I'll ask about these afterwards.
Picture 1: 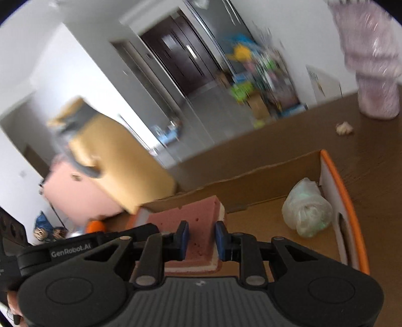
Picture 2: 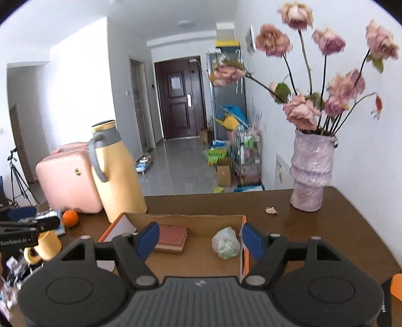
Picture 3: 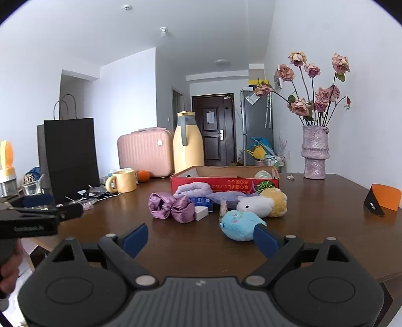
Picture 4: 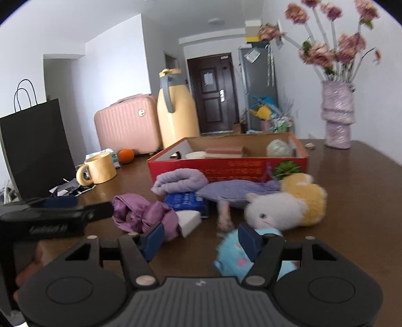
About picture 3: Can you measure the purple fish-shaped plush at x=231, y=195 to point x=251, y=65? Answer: around 407.8 centimetres
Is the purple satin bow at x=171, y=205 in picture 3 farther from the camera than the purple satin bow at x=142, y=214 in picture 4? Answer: yes
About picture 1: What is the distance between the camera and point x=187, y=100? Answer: around 433.3 centimetres
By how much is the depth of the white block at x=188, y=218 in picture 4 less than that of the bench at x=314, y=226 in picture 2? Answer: 17.4 centimetres
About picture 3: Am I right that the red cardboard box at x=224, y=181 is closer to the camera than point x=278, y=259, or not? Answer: no
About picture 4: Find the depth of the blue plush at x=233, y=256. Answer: around 17.6 centimetres
